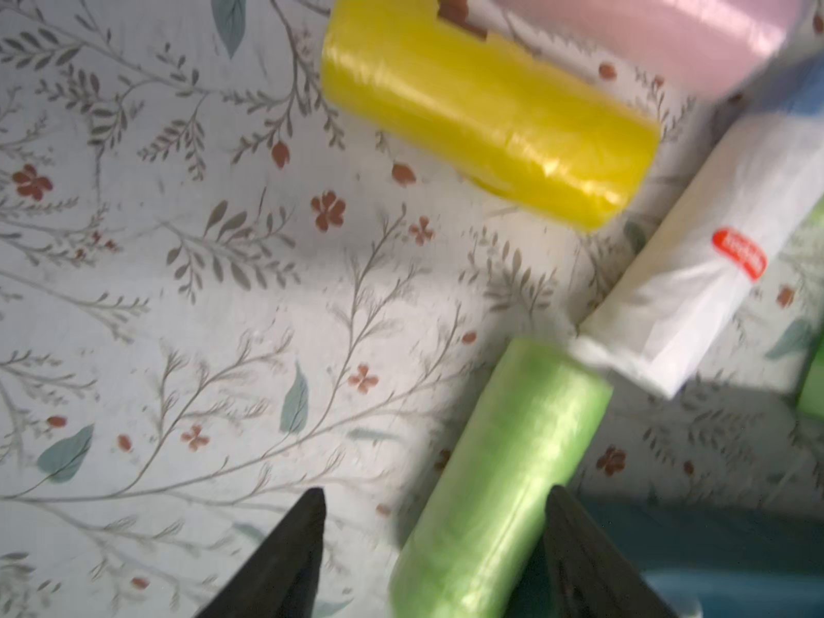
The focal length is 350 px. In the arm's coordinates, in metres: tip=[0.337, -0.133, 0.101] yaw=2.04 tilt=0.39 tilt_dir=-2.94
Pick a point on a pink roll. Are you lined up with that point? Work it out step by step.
Pink roll: at (705, 44)
Where the gripper would land: (414, 396)
Gap right in the image ≈ 0.114 m
Gap up in the image ≈ 0.144 m
Image right, in the arm's axes = (cos(yaw), sin(yaw)) = (cos(2.04), sin(2.04)) = (-0.452, 0.892)
Image up, in the arm's axes = (-sin(yaw), cos(yaw)) = (-0.892, -0.452)
Move = gap right · image right + gap up · image up = 0.114 · (-0.452, 0.892) + 0.144 · (-0.892, -0.452) = (-0.180, 0.037) m
Goal = tip + move = (0.337, -0.133) + (-0.180, 0.037) = (0.157, -0.096) m
Length of the move = √((-0.180)² + 0.037²) = 0.184 m
Lined up (within 0.02 m)? 0.184 ≥ 0.02, so no
